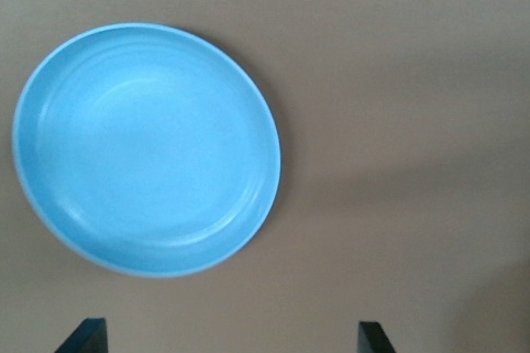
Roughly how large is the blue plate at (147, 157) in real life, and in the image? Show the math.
Real size ≈ 19.6 cm
Opposite edges: (13, 150), (278, 150)
Size in pixels = 278 - 13 = 265 px
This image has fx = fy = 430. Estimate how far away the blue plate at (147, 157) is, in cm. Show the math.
Depth = focal length · real size / size in pixels = 430 · 19.6 / 265 = 31.8 cm
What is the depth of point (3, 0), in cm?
29.9
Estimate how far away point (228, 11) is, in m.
0.302
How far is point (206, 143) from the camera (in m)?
0.328
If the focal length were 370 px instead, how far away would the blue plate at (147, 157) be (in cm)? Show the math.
Depth = focal length · real size / size in pixels = 370 · 19.6 / 265 = 27.4 cm
